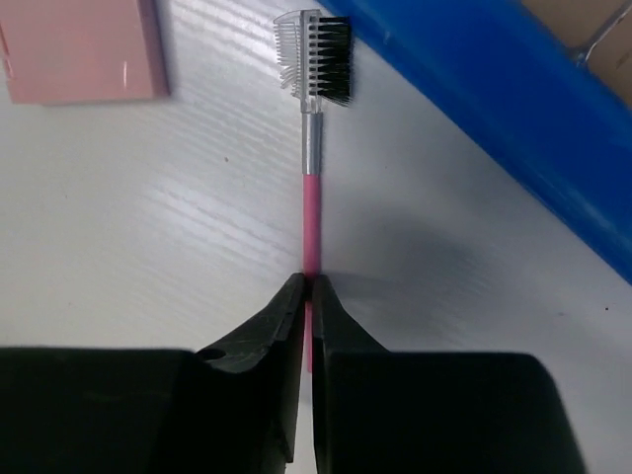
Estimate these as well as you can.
1. Tell me how far into the scene the point at <520, 276> sits, measured from the camera. (Unit: mm) Digits only.
141
2. So is the point at <332, 81> further from the camera than 60 millimeters, would you say?
Yes.
3. I'd like the distance from the camera to the point at <240, 86>. (Unit: mm) Digits only.
129
